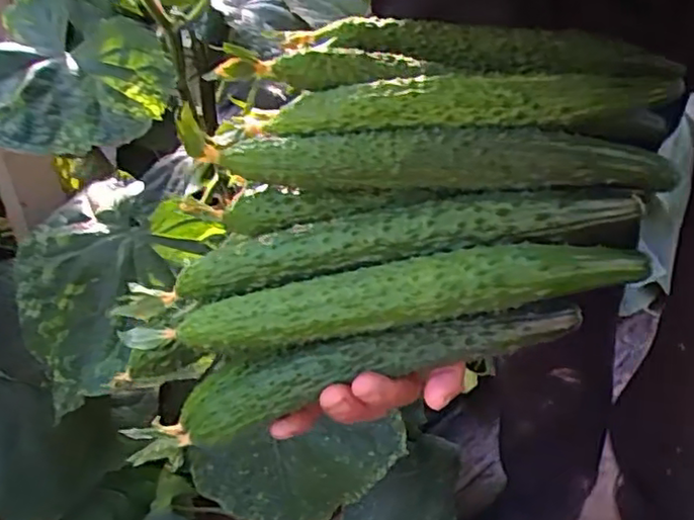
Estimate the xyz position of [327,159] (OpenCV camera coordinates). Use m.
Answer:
(-0.011, -0.054, 0.368)

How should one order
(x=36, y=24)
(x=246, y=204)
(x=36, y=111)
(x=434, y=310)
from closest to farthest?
(x=434, y=310)
(x=246, y=204)
(x=36, y=111)
(x=36, y=24)

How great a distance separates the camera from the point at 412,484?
2.627 feet

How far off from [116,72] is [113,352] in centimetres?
26.1

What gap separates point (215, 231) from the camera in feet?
2.291

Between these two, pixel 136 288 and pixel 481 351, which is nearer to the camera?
pixel 481 351

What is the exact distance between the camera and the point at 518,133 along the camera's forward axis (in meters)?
0.359

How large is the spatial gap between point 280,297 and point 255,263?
0.027 m

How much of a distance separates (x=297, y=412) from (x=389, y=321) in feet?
0.259

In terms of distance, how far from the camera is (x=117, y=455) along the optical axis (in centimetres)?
89.9

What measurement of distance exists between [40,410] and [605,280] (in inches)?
25.22

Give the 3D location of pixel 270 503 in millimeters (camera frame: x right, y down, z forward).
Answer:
(-83, 264, 740)

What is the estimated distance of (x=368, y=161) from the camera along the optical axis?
0.366m

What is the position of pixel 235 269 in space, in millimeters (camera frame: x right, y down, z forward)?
(-63, 5, 381)

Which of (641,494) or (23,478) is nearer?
(23,478)

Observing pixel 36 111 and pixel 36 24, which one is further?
pixel 36 24

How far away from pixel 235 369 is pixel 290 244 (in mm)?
92

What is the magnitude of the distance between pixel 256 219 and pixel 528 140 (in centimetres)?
16.0

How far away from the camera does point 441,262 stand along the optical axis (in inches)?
13.74

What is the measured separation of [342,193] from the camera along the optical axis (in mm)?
391

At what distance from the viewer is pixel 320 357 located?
36.8 cm

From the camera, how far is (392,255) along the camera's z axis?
369 mm

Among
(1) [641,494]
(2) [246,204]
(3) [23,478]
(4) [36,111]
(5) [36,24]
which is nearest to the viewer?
(2) [246,204]
